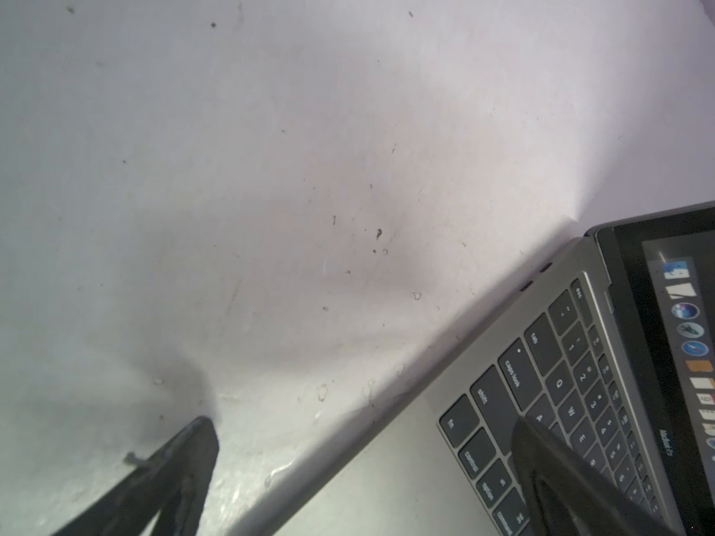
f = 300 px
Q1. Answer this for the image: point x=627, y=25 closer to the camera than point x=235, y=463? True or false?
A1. false

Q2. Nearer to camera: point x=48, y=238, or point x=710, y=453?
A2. point x=48, y=238

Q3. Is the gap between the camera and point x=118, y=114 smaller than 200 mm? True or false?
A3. true

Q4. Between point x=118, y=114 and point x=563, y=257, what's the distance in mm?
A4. 182 mm

